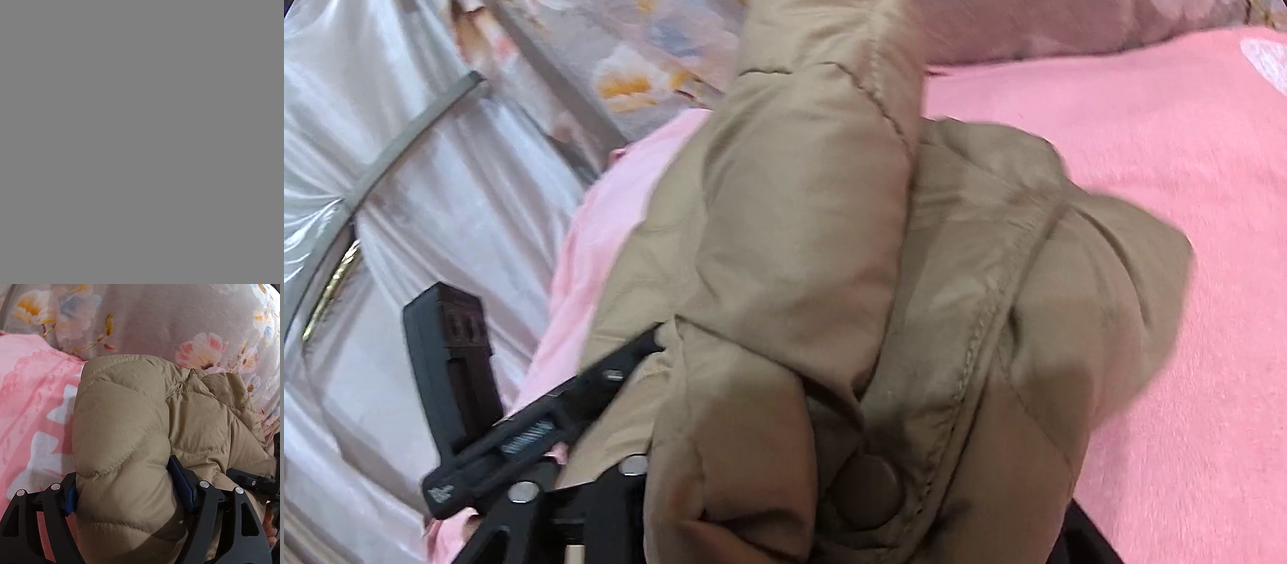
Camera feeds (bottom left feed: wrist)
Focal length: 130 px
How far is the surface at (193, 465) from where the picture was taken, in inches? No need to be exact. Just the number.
5
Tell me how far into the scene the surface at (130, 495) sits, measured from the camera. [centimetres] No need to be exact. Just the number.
7
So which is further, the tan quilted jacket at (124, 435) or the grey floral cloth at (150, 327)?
grey floral cloth
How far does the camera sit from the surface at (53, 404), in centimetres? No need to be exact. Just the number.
21
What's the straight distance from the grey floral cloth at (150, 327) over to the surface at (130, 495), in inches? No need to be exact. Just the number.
16
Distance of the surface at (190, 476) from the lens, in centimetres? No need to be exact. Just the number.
9
